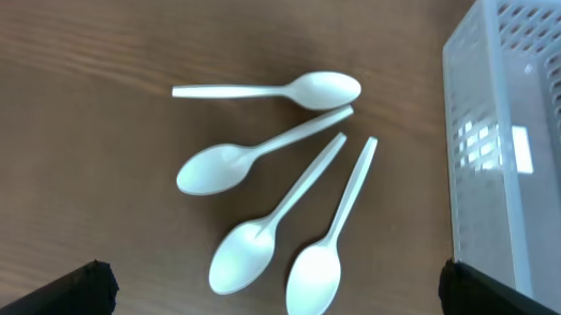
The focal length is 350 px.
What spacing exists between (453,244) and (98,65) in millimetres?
350

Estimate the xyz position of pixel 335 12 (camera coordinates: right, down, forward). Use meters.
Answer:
(0.056, -0.149, 0.358)

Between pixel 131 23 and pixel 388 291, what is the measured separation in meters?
0.334

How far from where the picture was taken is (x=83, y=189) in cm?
27.8

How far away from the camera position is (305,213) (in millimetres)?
291

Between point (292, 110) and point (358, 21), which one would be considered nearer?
point (292, 110)

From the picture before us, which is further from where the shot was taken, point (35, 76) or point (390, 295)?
point (35, 76)

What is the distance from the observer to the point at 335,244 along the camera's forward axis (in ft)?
0.921

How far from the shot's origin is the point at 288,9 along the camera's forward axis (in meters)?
0.354

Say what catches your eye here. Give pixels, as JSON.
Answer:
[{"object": "clear bin", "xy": [540, 148]}]

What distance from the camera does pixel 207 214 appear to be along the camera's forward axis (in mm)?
282

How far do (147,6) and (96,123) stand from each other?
12.9cm

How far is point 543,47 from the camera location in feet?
1.112

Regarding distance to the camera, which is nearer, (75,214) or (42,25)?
(75,214)

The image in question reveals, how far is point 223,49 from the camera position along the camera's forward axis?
331 mm

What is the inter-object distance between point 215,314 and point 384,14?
32.7 centimetres

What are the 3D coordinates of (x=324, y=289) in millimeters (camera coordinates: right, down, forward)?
(33, 101, 265)

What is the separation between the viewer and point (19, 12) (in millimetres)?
322
